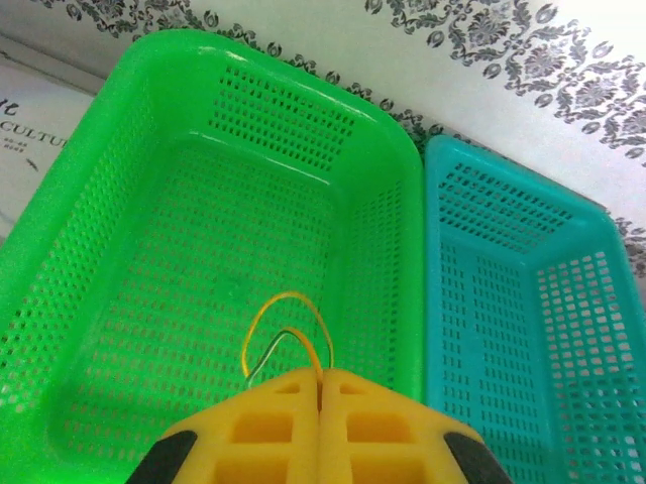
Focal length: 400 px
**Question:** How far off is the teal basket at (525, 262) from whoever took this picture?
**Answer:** 504 mm.

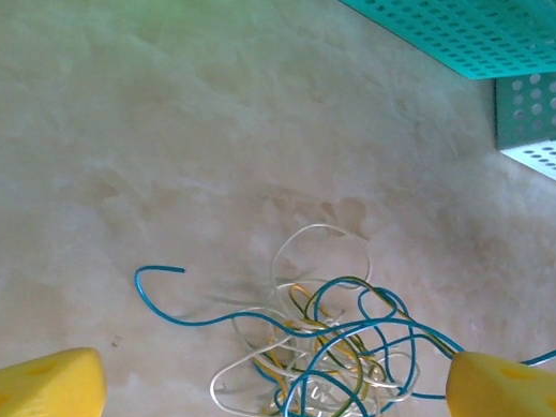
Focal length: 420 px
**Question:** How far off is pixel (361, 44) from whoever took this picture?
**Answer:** 302 mm.

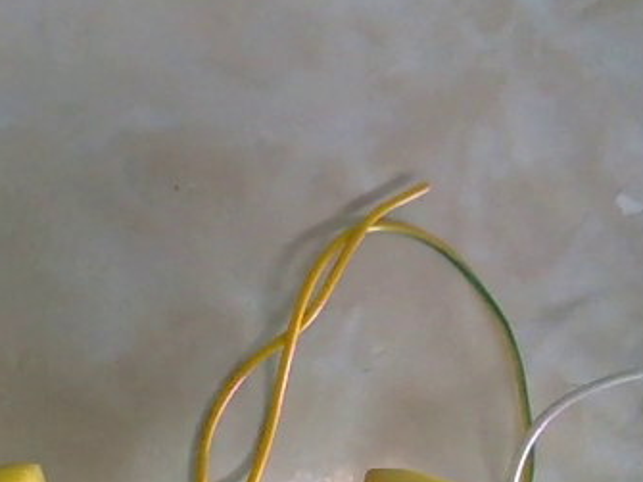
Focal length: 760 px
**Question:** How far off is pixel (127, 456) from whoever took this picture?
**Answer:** 125 mm.

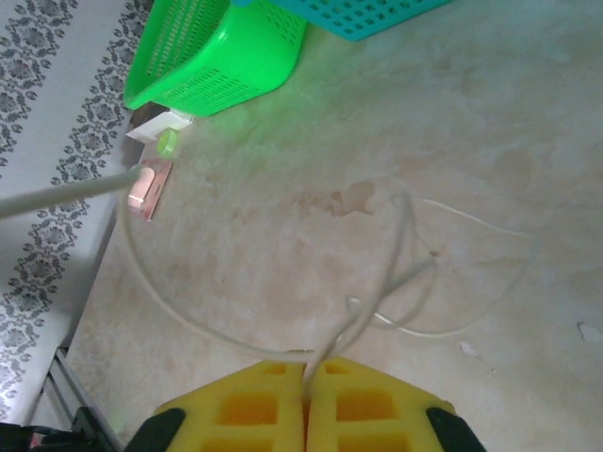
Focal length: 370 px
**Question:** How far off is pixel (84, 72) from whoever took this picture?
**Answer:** 653 mm.

